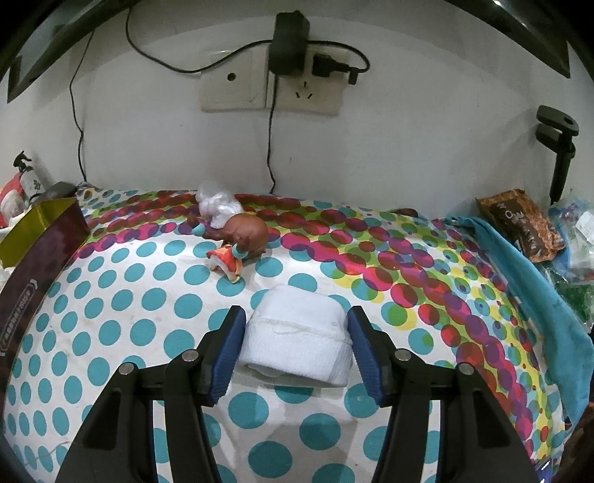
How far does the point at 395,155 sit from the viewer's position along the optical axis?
249mm

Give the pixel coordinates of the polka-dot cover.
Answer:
[111,316]

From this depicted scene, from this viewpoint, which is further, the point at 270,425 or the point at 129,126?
the point at 129,126

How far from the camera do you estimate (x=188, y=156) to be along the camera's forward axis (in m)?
0.272

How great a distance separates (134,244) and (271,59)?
23.6 centimetres

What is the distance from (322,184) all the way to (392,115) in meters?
0.129

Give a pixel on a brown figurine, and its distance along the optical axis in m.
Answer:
[245, 232], 0.182 m

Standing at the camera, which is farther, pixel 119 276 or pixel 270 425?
pixel 119 276

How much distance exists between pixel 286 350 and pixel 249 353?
18mm

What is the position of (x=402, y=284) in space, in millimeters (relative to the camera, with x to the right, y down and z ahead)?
(99, 30, 195)

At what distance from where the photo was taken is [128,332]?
0.134 metres

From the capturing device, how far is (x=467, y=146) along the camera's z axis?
0.219m

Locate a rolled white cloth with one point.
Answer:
(297, 342)

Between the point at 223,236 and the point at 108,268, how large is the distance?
0.138 metres

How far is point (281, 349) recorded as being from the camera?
9.7cm

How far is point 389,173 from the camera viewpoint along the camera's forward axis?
0.266m

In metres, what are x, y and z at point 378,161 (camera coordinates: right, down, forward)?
(0.104, -0.115, 0.258)

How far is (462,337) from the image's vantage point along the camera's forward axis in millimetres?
150

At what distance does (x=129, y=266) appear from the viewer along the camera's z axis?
7.25 inches

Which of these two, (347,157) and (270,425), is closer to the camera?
(270,425)
